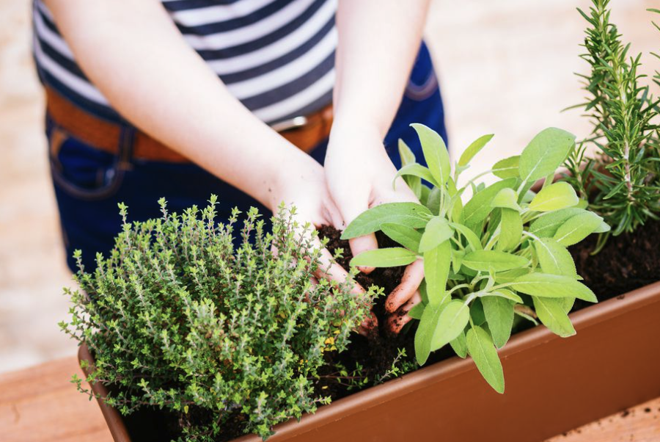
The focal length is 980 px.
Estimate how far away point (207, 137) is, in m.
0.80
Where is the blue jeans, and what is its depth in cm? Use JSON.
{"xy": [184, 182], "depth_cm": 97.0}
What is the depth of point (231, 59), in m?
0.94
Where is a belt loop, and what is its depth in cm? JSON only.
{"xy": [126, 146], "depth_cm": 94.2}
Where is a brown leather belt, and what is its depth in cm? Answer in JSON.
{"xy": [160, 151], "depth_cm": 94.6}
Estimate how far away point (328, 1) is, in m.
0.98
